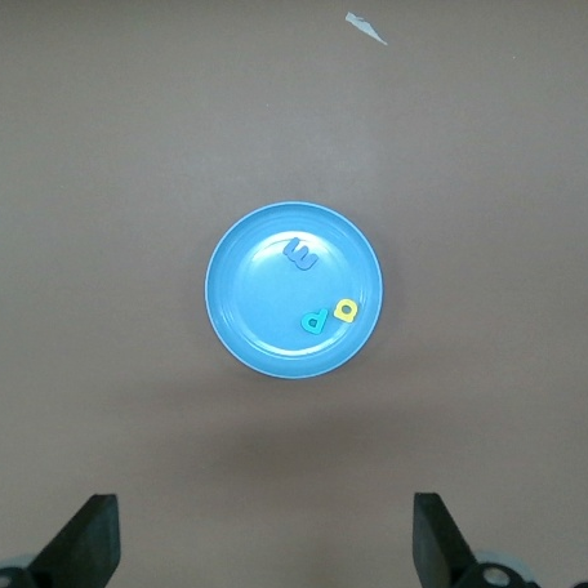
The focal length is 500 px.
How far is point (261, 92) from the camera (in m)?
0.555
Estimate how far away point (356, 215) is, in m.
0.573
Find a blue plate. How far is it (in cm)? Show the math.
Location: (257, 290)
Endpoints: (231, 227), (356, 352)
Size in the image = sqrt((356 - 231)**2 + (352 - 227)**2) = 177 px
True size ~ 19.9 cm
Distance = focal length * true size / size in the image = 500 * 19.9 / 177 = 56.2 cm
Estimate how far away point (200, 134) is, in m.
0.560
